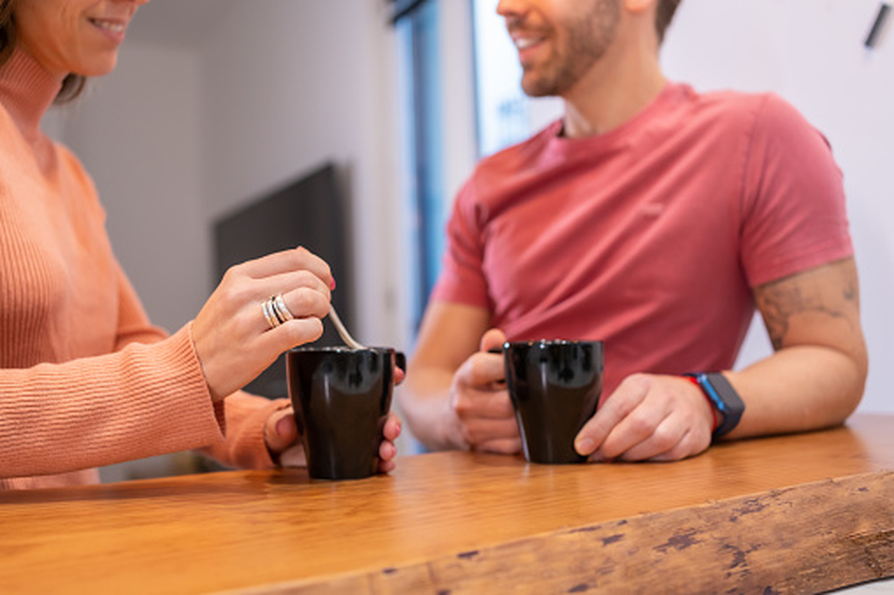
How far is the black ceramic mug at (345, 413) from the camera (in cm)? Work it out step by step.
Edge pixels: (343, 347), (343, 479)
True span: about 12.2 cm
Span in pixels = 479 - 347 = 132 px
Focal length: about 840 px
Depth = focal length * true span / span in pixels = 840 * 12.2 / 132 = 77.6 cm
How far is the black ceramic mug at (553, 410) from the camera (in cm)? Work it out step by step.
Edge pixels: (553, 340), (553, 464)
True span: about 12.3 cm
Span in pixels = 464 - 340 = 124 px
Depth = focal length * true span / span in pixels = 840 * 12.3 / 124 = 83.3 cm
